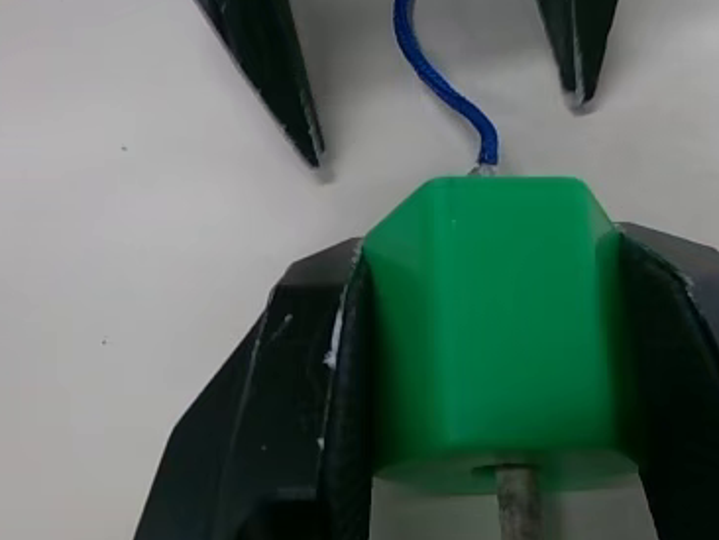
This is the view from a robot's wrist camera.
Operator: How far do you reckon the green block seen at (492,323) is from the point at (427,529)?
[a] 5.5 cm
[b] 3.3 cm
Robot: b
Operator: Report the depth value at the point at (641,52).
[a] 16.9 cm
[b] 11.9 cm
[c] 5.8 cm
[d] 8.3 cm
Robot: b
Operator: How far does the camera sit from the point at (411,511)?
[a] 9.5 cm
[b] 35.7 cm
[c] 68.9 cm
[d] 18.4 cm
Robot: a
Operator: Quick one: depth of the green block seen at (492,323)?
[a] 1.5 cm
[b] 4.4 cm
[c] 7.5 cm
[d] 2.5 cm
Robot: c
Operator: Which is the closer of the two, the point at (393,293) or the point at (399,179)?
[a] the point at (399,179)
[b] the point at (393,293)
Robot: b
Operator: how far away is the point at (393,293) from the point at (460,238)
[a] 10.4 cm
[b] 1.0 cm
[c] 4.8 cm
[d] 2.2 cm
Robot: b
Operator: Looking at this photo, what's the depth of the point at (460,238)?
[a] 5.0 cm
[b] 7.8 cm
[c] 12.3 cm
[d] 3.2 cm
Robot: b
